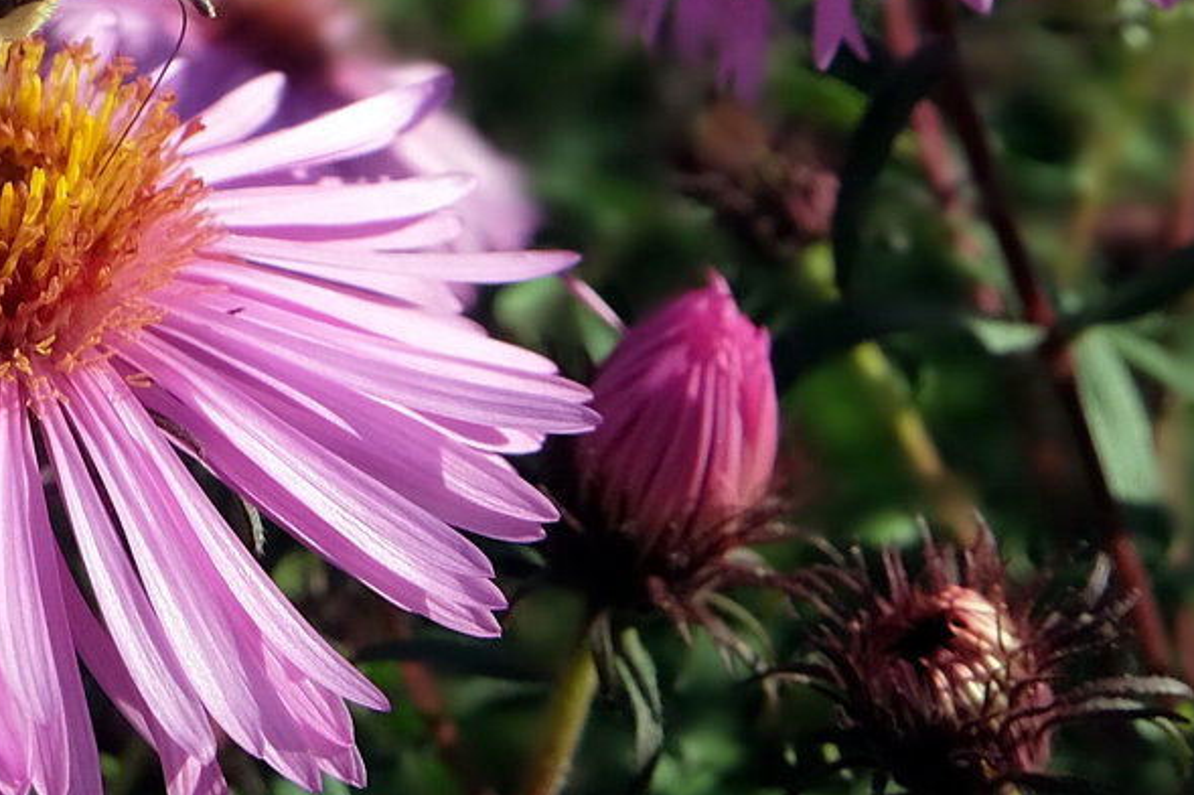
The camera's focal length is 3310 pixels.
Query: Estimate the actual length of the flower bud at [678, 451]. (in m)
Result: In real life, the flower bud at [678, 451] is about 0.011 m long.
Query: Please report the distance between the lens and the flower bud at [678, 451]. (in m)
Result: The flower bud at [678, 451] is at a depth of 0.108 m.
